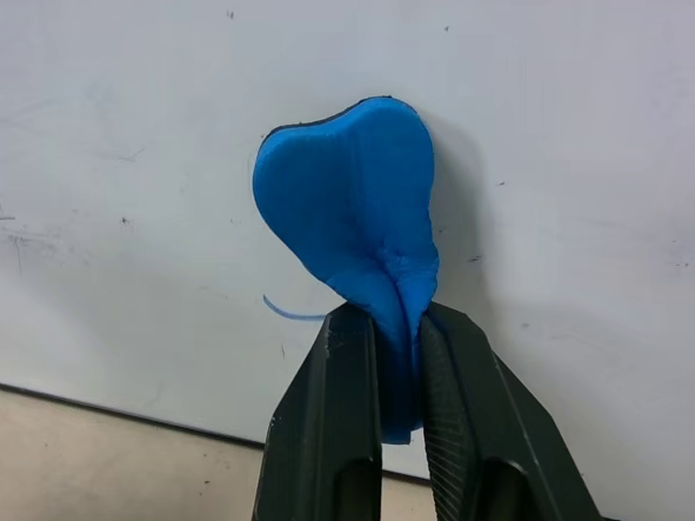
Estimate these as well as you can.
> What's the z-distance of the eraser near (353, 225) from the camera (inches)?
Roughly 3.4 in from the viewpoint.
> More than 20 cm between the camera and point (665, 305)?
no
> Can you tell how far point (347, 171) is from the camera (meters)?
0.083 m or so.
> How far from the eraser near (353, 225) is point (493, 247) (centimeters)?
~3.3 cm
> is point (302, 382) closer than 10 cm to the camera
yes
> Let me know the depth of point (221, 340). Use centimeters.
Approximately 13.4 cm.
